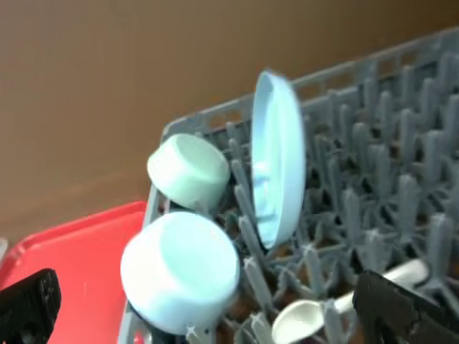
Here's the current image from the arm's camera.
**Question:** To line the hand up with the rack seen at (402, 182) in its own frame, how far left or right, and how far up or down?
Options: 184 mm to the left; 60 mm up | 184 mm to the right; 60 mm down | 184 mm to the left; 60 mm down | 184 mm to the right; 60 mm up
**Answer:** 184 mm to the right; 60 mm down

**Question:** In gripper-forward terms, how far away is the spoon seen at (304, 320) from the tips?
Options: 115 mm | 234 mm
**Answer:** 115 mm

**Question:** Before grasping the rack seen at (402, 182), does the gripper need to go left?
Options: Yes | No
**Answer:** No

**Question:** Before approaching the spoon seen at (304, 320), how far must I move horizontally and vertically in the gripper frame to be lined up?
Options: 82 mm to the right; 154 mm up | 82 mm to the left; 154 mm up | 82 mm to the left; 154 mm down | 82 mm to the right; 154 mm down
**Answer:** 82 mm to the right; 154 mm down

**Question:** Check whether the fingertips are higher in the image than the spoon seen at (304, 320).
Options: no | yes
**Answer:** yes

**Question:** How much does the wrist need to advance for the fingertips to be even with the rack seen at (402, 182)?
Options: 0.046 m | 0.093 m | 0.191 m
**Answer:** 0.191 m

